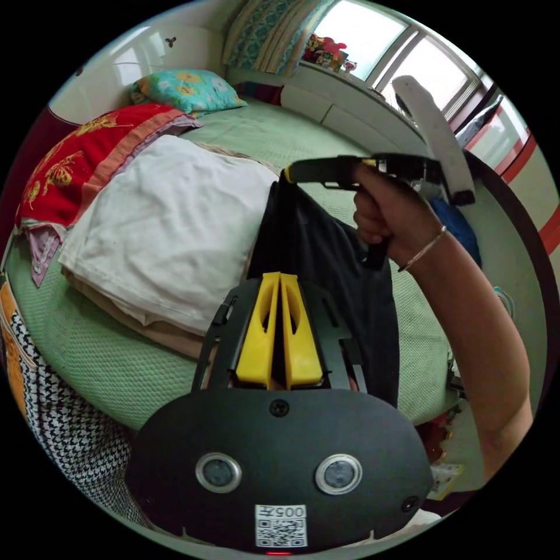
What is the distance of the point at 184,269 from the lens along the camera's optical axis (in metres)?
0.18

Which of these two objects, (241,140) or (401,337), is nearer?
(401,337)

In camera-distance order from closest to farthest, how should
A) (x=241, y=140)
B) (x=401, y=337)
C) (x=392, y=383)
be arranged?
(x=392, y=383) < (x=401, y=337) < (x=241, y=140)

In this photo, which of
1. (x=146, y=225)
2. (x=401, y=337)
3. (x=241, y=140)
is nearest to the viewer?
(x=146, y=225)

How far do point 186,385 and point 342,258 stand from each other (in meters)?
0.34

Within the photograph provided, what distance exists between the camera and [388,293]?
0.34 metres

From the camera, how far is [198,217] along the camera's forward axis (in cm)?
21.1

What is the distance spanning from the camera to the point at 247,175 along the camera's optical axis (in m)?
0.28

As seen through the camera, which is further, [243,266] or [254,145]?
[254,145]

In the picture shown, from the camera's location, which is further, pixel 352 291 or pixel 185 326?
pixel 352 291

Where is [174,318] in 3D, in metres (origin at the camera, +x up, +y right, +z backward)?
(-0.042, -0.136, -0.175)

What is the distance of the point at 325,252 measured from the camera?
298mm

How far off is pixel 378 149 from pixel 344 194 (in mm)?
1286

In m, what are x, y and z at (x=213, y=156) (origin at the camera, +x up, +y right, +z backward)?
(0.282, -0.155, -0.274)

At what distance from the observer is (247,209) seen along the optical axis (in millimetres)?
252

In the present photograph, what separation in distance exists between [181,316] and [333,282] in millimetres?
245

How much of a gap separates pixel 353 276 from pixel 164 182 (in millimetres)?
382

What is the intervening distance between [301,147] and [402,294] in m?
0.68

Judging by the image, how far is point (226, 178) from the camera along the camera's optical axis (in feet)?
0.84

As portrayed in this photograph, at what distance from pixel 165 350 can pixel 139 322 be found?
0.05 meters

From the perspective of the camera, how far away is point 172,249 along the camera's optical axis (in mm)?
183

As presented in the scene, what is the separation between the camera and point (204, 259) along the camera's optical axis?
0.20m

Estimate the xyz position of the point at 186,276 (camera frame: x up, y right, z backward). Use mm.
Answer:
(10, -121, -183)
